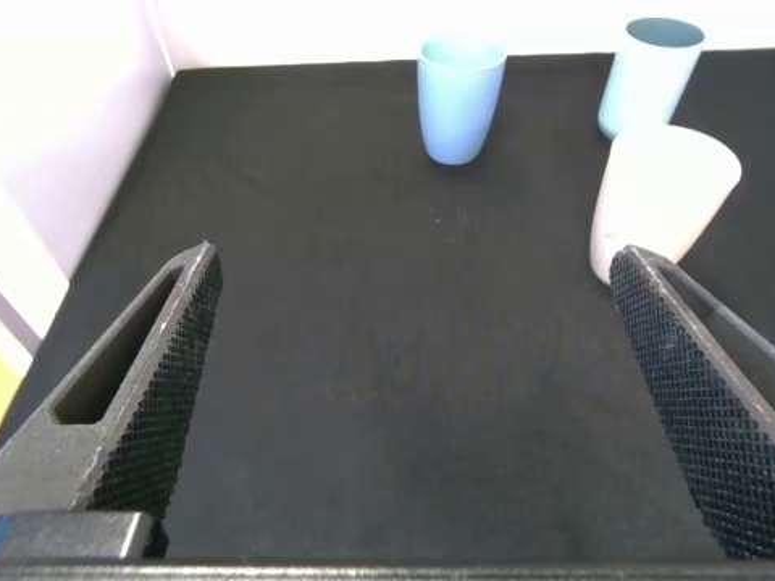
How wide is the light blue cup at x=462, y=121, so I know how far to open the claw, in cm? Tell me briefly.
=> Approximately 6.8 centimetres.
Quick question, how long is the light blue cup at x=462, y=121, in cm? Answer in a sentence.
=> I'd guess 11.3 centimetres.
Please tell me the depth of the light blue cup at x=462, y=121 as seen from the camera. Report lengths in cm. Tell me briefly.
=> Roughly 46.7 centimetres.
